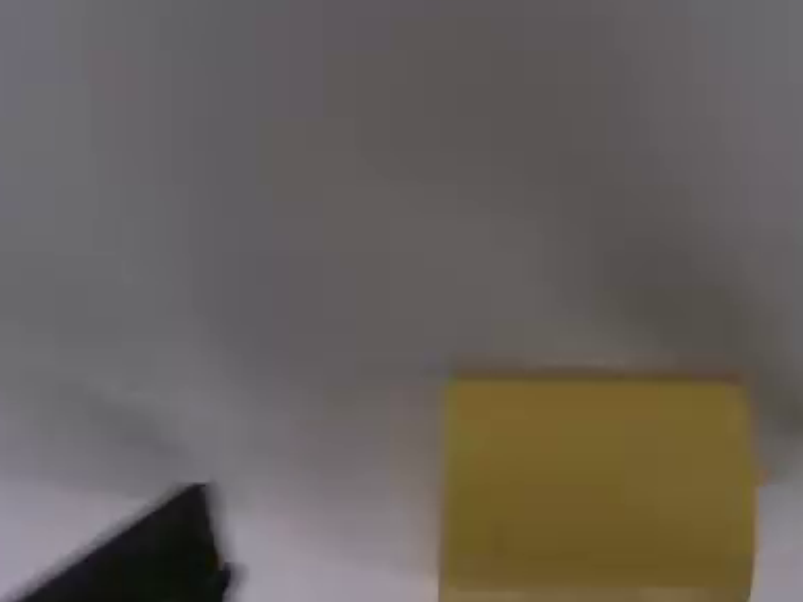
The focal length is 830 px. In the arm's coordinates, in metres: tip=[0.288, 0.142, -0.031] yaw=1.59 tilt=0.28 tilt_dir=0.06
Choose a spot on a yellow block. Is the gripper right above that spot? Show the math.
Yellow block: pixel (598, 502)
Going straight down, the gripper lands at: (532, 529)
Gap right in the image ≈ 0.006 m
Gap up in the image ≈ 0.014 m
Image right, in the arm's axes = (cos(yaw), sin(yaw)) = (cos(1.59), sin(1.59)) = (-0.019, 1.000)
Image up, in the arm's axes = (-sin(yaw), cos(yaw)) = (-1.000, -0.019)
Move = gap right · image right + gap up · image up = 0.006 · (-0.019, 1.000) + 0.014 · (-1.000, -0.019) = (-0.014, 0.006) m
Goal = tip + move = (0.288, 0.142) + (-0.014, 0.006) = (0.274, 0.148) m
Length of the move = √((-0.014)² + 0.006²) = 0.015 m
Lined up (within 0.02 m)? 0.015 < 0.02, so yes
